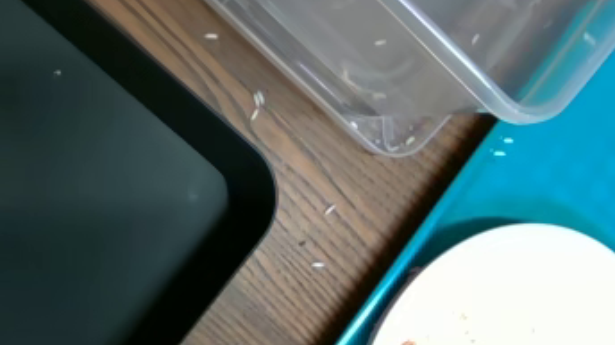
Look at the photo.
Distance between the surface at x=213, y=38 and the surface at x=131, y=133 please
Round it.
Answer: 6 centimeters.
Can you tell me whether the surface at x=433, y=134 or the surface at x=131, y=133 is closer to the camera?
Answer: The surface at x=131, y=133.
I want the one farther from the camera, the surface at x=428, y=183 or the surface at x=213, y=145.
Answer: The surface at x=428, y=183.
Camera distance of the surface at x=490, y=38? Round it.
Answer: 32 centimeters.
